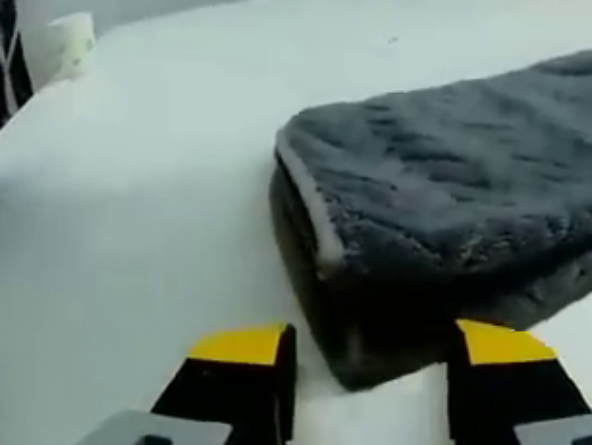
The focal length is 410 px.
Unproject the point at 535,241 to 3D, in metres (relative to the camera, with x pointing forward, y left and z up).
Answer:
(0.123, -0.080, -0.009)

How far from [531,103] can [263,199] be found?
0.170m

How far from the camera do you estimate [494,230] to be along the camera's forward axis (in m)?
0.123

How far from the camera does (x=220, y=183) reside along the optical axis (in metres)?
0.237

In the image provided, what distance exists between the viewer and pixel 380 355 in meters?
0.125

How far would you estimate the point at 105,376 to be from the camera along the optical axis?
138 millimetres

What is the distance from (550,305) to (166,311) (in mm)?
151

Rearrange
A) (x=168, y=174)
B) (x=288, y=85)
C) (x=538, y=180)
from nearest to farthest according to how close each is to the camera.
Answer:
(x=538, y=180) < (x=168, y=174) < (x=288, y=85)

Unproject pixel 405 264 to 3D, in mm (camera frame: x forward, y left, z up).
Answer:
(117, -32, -13)

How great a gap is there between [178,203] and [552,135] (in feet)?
0.683

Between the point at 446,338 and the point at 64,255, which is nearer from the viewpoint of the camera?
the point at 446,338

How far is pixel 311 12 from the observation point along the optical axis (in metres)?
0.669

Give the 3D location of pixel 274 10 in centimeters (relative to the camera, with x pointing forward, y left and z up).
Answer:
(74.0, 5.5, 41.8)

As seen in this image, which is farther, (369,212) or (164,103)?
(164,103)

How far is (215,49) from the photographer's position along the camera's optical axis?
0.514 metres

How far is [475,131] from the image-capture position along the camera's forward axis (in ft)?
0.636

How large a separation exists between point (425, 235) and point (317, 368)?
59 mm

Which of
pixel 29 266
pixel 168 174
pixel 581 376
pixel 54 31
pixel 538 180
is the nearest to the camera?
pixel 581 376

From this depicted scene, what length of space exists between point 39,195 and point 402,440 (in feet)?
0.883

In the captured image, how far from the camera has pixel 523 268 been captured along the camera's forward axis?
0.407 ft

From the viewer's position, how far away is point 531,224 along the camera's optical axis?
0.410 feet

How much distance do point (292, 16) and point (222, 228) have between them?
578 mm

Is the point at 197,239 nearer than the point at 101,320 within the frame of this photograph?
No
